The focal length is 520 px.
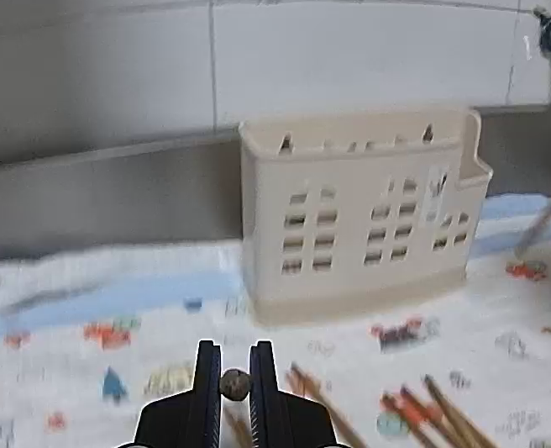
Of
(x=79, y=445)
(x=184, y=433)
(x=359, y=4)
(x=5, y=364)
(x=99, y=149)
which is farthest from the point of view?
(x=359, y=4)

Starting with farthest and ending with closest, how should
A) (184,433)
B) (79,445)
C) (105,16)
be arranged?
1. (105,16)
2. (79,445)
3. (184,433)

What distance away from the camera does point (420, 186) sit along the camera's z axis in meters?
0.358

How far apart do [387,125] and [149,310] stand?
0.240m

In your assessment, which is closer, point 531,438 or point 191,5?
point 531,438

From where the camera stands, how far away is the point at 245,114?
1.472ft

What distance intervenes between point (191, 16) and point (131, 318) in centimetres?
24.7

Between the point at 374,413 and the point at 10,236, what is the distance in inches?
12.60

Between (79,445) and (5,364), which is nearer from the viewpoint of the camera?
(79,445)

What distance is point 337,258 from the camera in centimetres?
37.2

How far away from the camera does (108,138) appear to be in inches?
16.46

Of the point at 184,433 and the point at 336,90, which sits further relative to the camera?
the point at 336,90

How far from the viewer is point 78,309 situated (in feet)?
1.300

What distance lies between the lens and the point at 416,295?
0.417m

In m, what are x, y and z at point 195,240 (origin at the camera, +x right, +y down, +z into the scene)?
(-0.071, 0.015, 0.456)

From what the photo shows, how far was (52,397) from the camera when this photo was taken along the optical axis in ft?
1.039

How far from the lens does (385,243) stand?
377 millimetres

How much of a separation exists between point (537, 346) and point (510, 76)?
1.011 feet

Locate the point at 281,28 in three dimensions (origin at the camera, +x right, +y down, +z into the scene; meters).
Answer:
(0.007, -0.167, 0.420)

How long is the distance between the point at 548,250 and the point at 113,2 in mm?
473

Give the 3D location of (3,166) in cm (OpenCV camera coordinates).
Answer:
(-21.9, -4.8, 37.7)

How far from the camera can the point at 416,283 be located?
40.9 cm

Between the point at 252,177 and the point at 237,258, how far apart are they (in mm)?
128
